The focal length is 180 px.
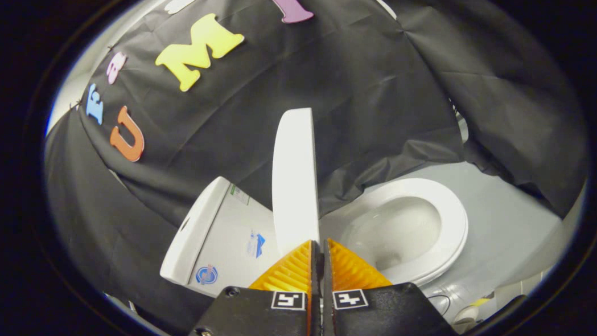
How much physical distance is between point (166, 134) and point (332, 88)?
0.886m

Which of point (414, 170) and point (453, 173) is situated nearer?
point (453, 173)

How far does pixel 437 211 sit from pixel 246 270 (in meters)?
0.474

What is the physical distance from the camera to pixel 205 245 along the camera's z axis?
316mm

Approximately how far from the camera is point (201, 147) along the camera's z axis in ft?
2.751

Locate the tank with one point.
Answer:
(222, 240)

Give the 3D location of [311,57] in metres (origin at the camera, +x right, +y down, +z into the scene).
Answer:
(0.044, -0.591, 0.703)

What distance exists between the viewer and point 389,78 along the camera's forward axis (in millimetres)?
714

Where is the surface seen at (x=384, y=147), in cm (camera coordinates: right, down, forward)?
(50.1, -13.8, 98.7)

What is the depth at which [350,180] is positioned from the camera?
1.169 m

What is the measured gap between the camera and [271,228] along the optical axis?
0.509 metres

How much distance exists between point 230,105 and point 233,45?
0.337 metres

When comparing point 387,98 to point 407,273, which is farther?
point 387,98

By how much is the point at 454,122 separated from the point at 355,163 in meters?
0.675

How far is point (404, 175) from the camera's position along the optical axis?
37.10 inches

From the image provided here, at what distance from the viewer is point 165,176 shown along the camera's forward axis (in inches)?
33.11

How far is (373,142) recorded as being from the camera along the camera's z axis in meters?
0.985
